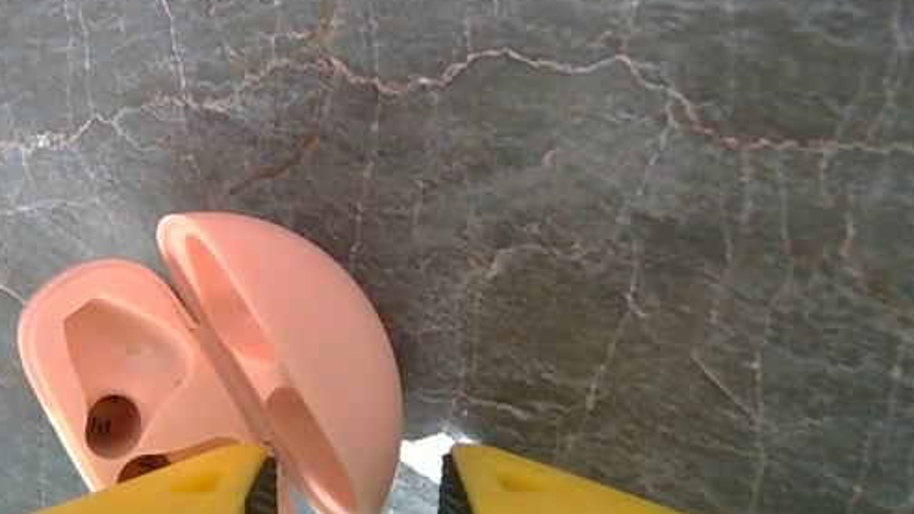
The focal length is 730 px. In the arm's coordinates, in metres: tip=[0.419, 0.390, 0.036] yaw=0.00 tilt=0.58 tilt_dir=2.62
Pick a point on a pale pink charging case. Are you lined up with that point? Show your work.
Pale pink charging case: at (284, 349)
Going straight down, the gripper lands at: (358, 476)
Gap right in the picture ~ -0.004 m
Gap up in the picture ~ 0.020 m
Picture right, in the arm's axes = (cos(yaw), sin(yaw)) = (cos(0.00), sin(0.00)) = (1.000, 0.000)
Picture up, in the arm's axes = (-sin(yaw), cos(yaw)) = (0.000, 1.000)
Move = gap right * picture right + gap up * picture up = -0.004 * (1.000, 0.000) + 0.020 * (0.000, 1.000) = (-0.004, 0.020) m
Target = tip + move = (0.419, 0.390) + (-0.004, 0.020) = (0.415, 0.410) m
Distance to move = sqrt((-0.004)**2 + 0.020**2) = 0.02040 m
Lined up (within 0.02 m)? 0.02040 >= 0.02, so no
